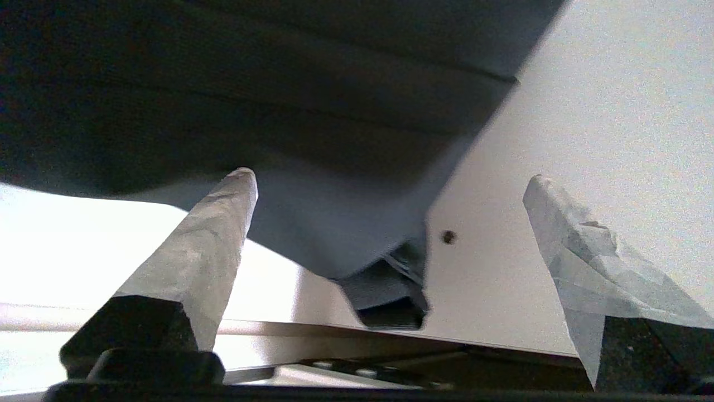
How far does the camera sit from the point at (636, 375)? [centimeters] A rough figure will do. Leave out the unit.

7

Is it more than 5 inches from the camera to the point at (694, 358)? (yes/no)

No.

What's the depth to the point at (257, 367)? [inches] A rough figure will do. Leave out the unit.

9

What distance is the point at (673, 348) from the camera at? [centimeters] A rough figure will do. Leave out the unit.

6

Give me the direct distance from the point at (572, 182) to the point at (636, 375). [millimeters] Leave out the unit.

190

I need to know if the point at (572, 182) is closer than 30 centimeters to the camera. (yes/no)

Yes.

